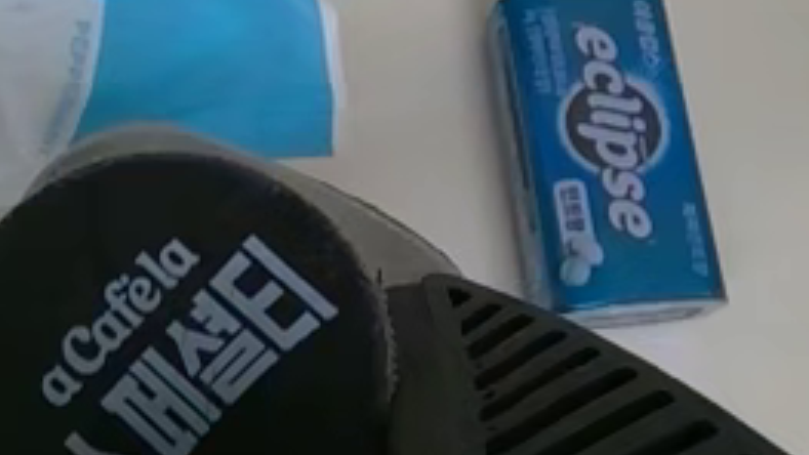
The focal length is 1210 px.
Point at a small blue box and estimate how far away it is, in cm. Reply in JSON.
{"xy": [616, 238], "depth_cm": 26.3}
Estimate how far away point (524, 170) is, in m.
0.272
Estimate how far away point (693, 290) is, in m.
0.261
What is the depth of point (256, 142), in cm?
26.0
